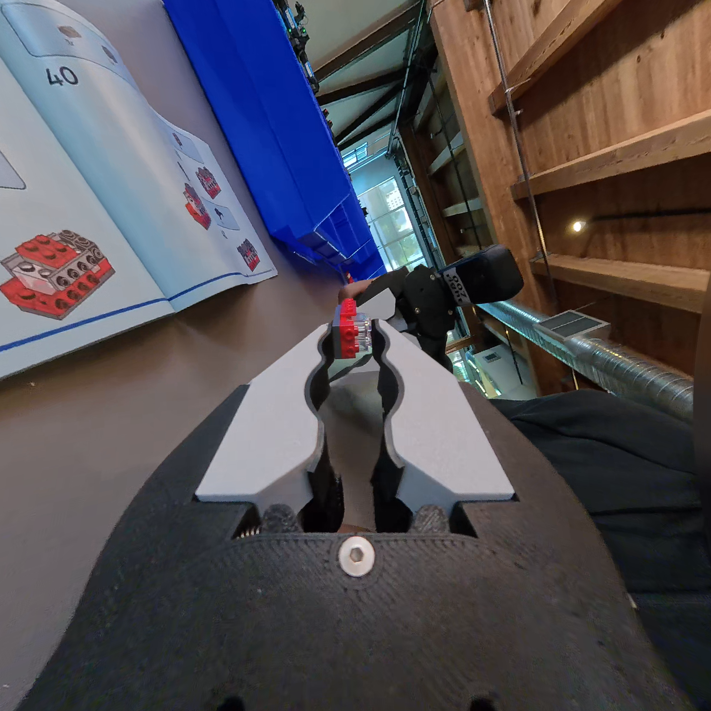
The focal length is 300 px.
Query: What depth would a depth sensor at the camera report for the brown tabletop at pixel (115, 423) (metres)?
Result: 0.10 meters
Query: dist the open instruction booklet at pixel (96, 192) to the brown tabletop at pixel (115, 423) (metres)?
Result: 0.10 meters
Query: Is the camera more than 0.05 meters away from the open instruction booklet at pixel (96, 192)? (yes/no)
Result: yes
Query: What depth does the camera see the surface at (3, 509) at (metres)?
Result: 0.07 meters
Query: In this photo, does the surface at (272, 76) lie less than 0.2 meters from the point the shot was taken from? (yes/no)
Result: no
